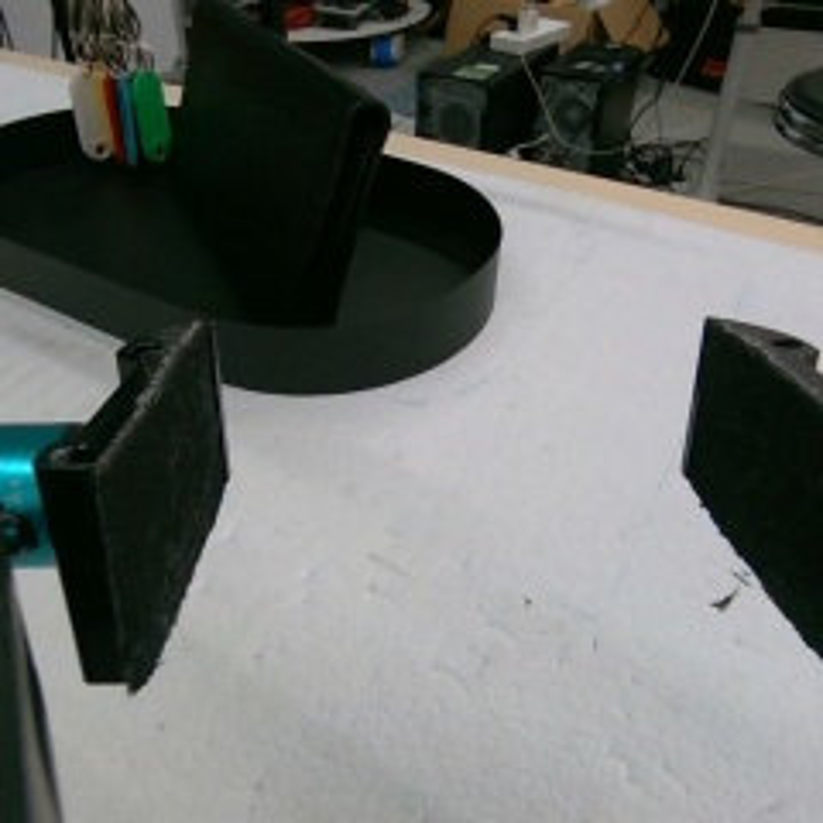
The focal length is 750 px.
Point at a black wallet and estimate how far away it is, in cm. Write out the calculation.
Pixel: (279, 128)
Edges: (230, 285), (296, 50)
Apparent span = sqrt((296 - 230)**2 + (285 - 50)**2) = 244 px
Real span ~ 10.0 cm
Distance = focal length * real span / apparent span = 750 * 10.0 / 244 = 30.7 cm
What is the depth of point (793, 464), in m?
0.09
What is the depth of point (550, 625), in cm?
19.9
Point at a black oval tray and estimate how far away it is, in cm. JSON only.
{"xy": [63, 224], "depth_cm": 37.8}
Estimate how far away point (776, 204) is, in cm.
184.7
